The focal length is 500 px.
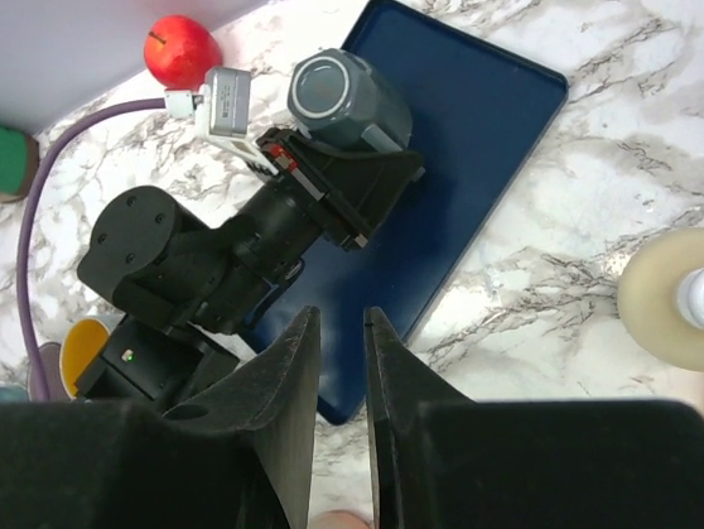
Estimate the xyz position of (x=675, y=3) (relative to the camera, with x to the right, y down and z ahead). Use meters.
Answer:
(0.247, -0.199, 0.363)

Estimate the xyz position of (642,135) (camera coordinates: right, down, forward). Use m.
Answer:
(0.223, -0.099, 0.370)

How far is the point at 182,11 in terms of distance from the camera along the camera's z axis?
0.551 meters

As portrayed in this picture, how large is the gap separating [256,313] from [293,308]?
11.2 cm

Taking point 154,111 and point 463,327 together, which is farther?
point 154,111

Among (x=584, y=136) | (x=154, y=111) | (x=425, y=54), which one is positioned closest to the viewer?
(x=584, y=136)

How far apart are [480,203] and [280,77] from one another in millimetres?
264

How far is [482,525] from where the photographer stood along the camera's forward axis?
0.097 ft

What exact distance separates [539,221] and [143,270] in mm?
299

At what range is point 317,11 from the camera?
0.516m

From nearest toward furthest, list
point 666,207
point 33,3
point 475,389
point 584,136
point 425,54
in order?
point 666,207 → point 584,136 → point 475,389 → point 425,54 → point 33,3

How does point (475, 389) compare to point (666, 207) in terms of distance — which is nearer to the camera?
point (666, 207)

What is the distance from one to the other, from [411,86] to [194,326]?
0.957 ft

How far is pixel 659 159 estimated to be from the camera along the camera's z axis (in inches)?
14.31

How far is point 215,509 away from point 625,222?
1.291ft

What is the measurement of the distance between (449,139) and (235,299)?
23.7cm

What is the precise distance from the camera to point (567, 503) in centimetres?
3.0

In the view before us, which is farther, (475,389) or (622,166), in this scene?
(475,389)

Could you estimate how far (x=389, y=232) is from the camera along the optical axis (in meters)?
0.461

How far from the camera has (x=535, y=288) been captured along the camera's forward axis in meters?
0.400

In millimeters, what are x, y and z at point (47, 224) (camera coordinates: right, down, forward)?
(-434, -58, 707)

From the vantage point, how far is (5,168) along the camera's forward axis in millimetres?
682

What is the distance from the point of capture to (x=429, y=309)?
0.441 metres
